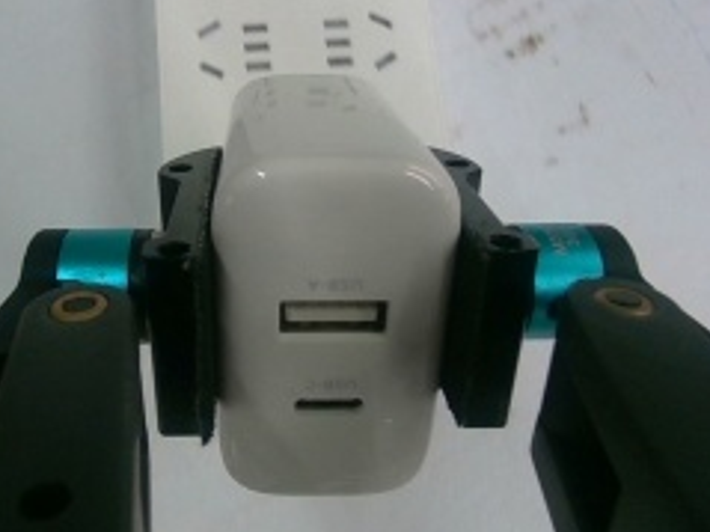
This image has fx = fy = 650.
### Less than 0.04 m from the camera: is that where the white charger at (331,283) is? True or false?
false

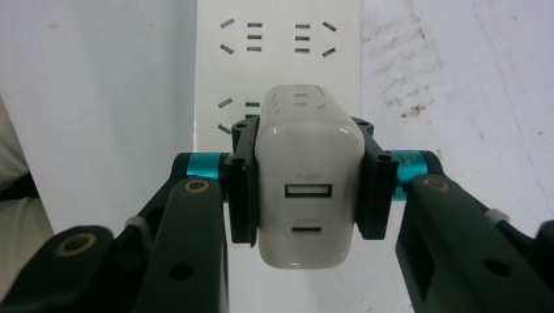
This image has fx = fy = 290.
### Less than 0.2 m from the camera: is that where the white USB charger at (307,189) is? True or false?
true

